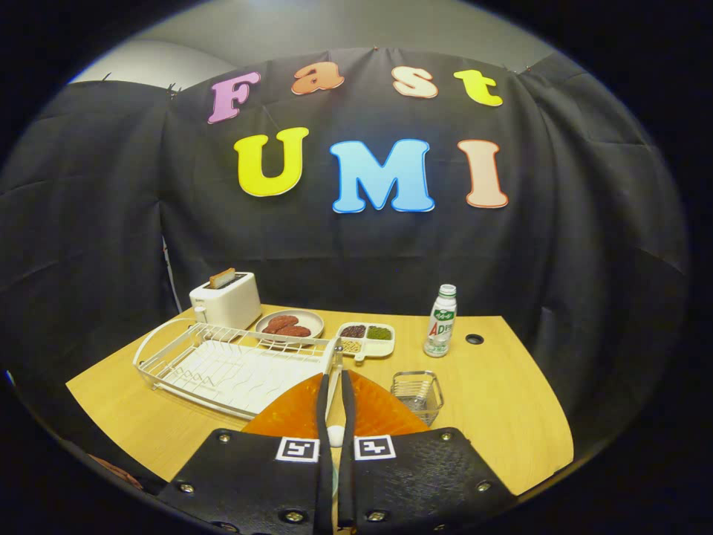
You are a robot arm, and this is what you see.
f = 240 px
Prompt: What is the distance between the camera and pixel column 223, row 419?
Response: 305 mm

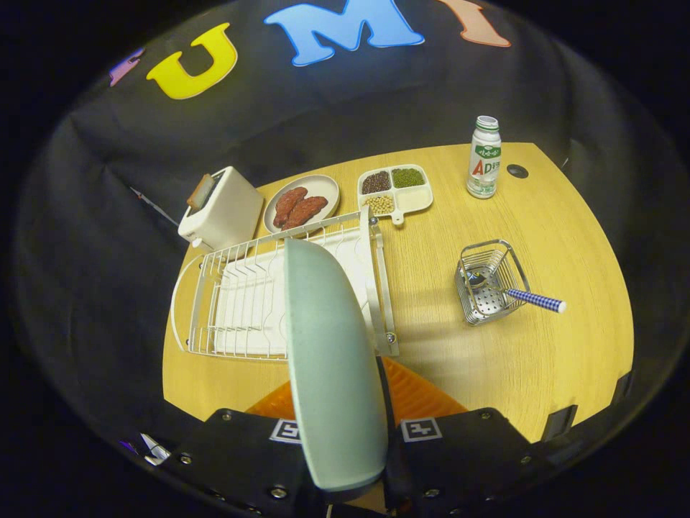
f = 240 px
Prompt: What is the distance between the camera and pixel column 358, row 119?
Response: 572 mm

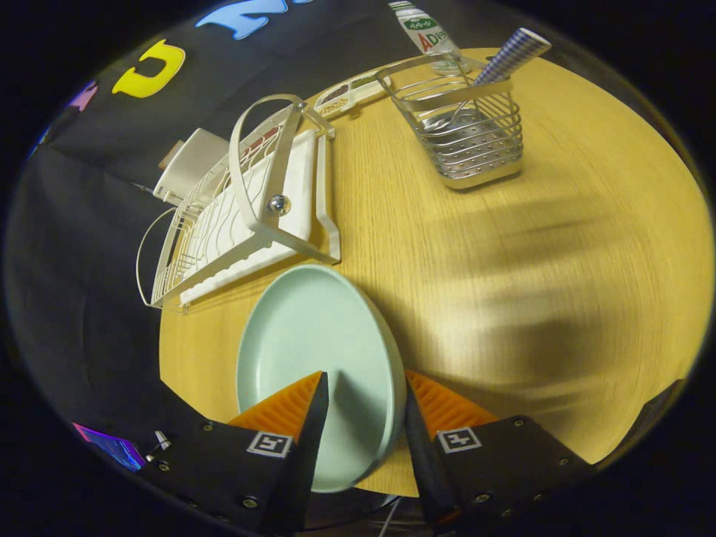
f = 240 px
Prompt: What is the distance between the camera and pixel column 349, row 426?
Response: 132 mm

